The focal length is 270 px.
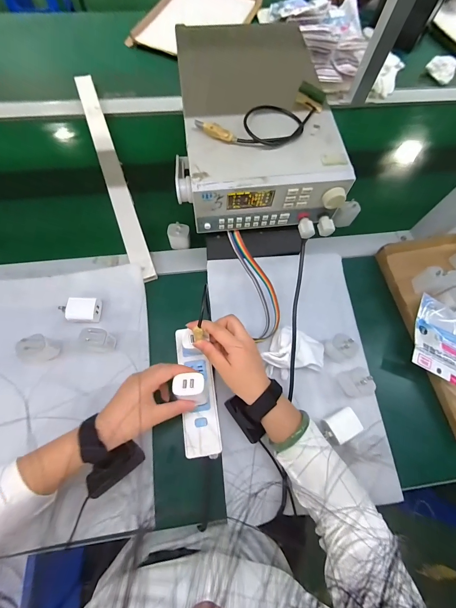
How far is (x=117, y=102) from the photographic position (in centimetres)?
67.6

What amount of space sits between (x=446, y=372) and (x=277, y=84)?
516 millimetres

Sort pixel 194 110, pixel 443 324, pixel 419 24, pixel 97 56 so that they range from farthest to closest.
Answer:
1. pixel 97 56
2. pixel 419 24
3. pixel 443 324
4. pixel 194 110

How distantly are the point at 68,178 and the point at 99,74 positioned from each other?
633 mm

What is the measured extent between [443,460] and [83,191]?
0.885 meters

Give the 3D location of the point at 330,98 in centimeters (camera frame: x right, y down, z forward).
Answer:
(27.1, -54.6, 72.3)

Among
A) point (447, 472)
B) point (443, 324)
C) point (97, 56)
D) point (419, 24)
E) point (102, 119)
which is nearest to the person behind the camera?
point (447, 472)

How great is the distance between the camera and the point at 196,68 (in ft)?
1.265

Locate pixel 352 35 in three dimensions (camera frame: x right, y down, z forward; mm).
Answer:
(366, -790, 800)

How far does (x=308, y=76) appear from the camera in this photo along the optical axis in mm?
401

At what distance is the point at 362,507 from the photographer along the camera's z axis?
0.348 meters

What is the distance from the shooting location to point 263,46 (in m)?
0.388

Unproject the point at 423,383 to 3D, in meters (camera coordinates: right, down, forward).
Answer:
(0.335, 0.136, 0.467)

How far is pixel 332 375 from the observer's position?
0.465m

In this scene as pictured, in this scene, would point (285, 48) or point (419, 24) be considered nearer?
point (285, 48)

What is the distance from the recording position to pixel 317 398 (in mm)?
451

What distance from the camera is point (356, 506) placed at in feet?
1.140

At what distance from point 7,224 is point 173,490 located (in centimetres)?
58.9

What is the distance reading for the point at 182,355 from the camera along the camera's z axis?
17.29 inches

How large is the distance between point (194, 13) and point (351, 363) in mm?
1097

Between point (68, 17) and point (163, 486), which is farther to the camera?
point (68, 17)

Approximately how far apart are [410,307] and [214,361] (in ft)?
1.231

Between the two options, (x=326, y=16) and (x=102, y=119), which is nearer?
(x=102, y=119)
